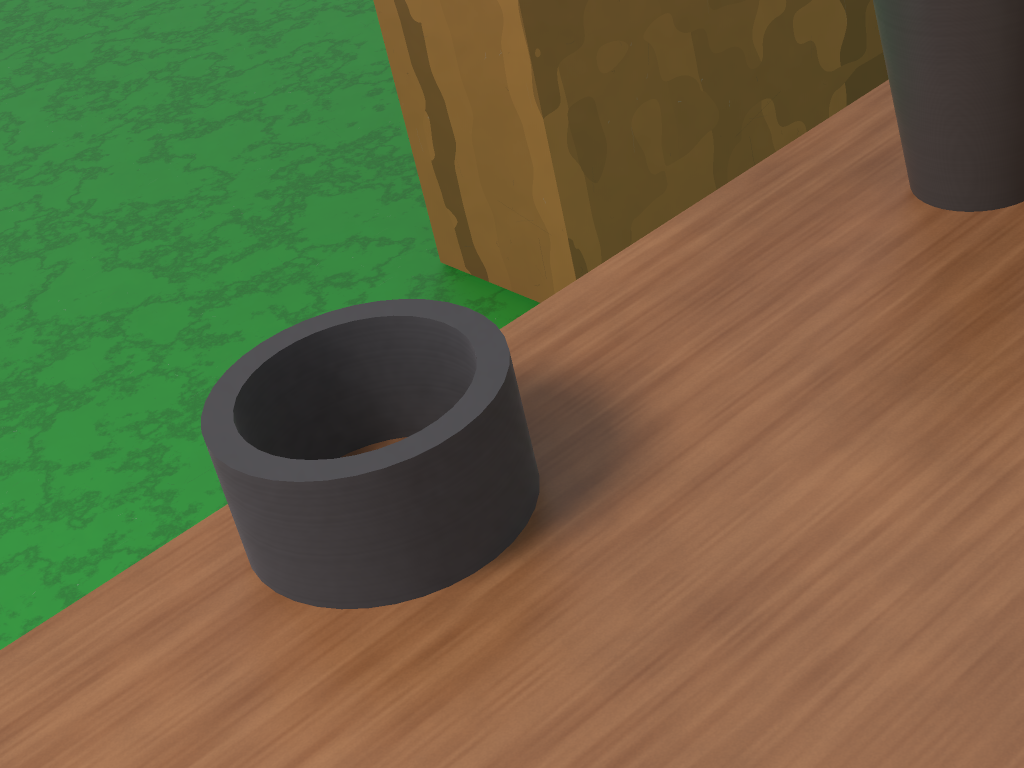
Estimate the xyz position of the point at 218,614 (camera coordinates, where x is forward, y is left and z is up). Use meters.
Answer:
(0.511, 0.089, -0.070)

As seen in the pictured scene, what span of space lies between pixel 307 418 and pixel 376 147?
2009 mm

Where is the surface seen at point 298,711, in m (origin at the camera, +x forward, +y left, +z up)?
(0.469, 0.059, -0.091)

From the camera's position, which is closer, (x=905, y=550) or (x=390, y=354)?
(x=905, y=550)

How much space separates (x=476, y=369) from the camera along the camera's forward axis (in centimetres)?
50.6

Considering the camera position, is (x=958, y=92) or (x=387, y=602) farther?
(x=958, y=92)

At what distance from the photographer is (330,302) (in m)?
2.159

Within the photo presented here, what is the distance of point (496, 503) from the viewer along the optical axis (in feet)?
1.645

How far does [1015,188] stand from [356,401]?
0.251 m

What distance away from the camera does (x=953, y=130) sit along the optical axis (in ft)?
1.965

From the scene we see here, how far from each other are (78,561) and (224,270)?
60.4 centimetres

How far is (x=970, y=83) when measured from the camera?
1.917 feet

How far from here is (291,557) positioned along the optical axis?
497 mm

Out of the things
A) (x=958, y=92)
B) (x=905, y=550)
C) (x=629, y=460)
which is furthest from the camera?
(x=958, y=92)

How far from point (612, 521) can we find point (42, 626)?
18.0cm

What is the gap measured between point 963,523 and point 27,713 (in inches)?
10.81

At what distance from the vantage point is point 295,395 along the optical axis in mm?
548

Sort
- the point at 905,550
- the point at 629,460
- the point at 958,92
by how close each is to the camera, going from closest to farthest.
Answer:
the point at 905,550
the point at 629,460
the point at 958,92

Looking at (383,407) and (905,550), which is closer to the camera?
(905,550)

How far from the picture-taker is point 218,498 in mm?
1844

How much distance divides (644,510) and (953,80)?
0.197 metres

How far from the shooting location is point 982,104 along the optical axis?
589 millimetres

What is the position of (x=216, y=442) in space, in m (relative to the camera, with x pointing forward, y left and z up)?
(0.501, 0.088, -0.017)
